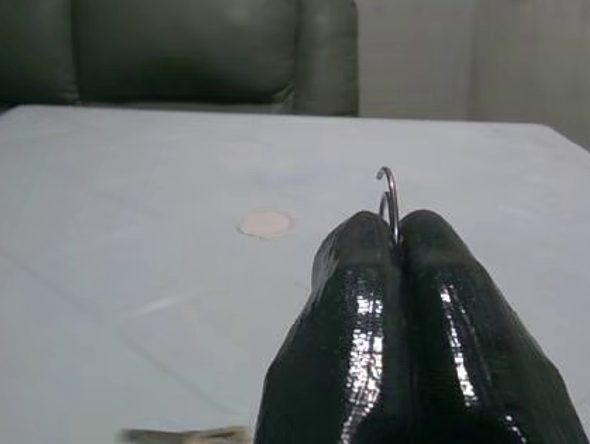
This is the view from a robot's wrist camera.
Of point (34, 231) and point (164, 389), the lower depth value goes to point (164, 389).
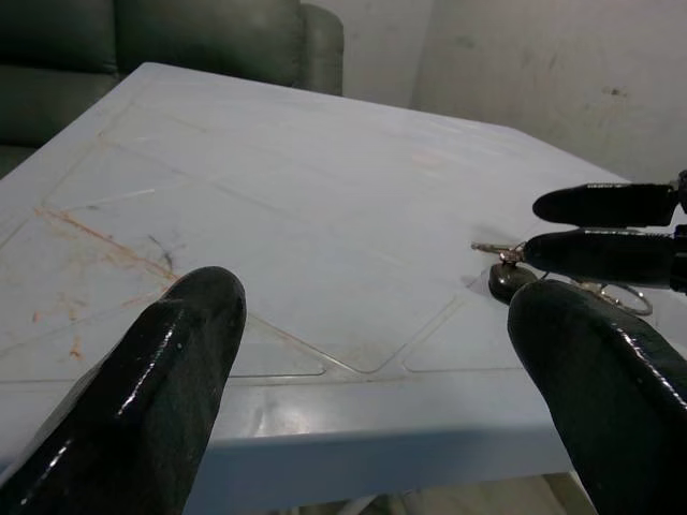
Of point (30, 309) and point (27, 193), the lower depth value goes to point (30, 309).
